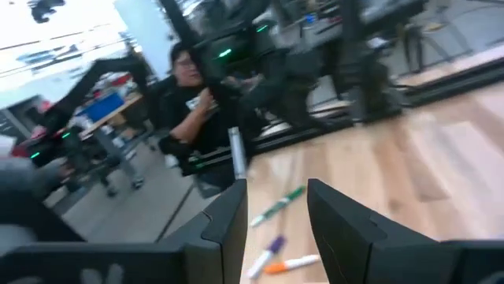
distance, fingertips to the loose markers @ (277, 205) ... 42.6 centimeters
